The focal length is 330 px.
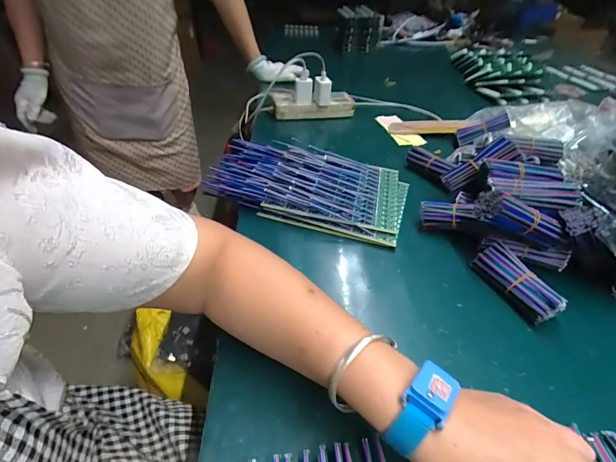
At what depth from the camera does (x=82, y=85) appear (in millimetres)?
863

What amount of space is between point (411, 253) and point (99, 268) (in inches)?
14.23

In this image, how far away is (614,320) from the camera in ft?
1.30

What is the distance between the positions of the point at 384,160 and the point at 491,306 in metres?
0.36

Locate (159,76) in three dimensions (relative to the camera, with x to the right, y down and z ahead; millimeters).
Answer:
(-391, -407, 876)

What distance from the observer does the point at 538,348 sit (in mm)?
351

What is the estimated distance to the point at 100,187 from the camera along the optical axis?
21.7cm

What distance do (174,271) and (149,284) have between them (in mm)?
19

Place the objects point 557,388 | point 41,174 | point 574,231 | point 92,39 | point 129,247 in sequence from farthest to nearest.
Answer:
point 92,39 → point 574,231 → point 557,388 → point 129,247 → point 41,174

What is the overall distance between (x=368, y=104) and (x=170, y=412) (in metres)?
0.85

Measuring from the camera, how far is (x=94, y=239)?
8.01 inches

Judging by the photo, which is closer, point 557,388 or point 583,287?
point 557,388

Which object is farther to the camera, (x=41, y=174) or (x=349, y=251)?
(x=349, y=251)

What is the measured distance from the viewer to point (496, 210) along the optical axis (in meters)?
0.40

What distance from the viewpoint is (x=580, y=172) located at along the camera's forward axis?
57.2cm

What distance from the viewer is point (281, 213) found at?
478 millimetres

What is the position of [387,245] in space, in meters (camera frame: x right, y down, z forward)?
(0.108, 0.020, 0.453)

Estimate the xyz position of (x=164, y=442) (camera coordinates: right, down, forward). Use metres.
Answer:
(-0.153, 0.226, 0.355)

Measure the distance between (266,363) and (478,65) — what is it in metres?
1.26

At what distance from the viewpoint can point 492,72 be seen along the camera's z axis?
1.02 metres

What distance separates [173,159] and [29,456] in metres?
1.01

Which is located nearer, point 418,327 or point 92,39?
point 418,327

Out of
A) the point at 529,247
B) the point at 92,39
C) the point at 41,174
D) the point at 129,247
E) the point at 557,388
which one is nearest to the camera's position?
the point at 41,174
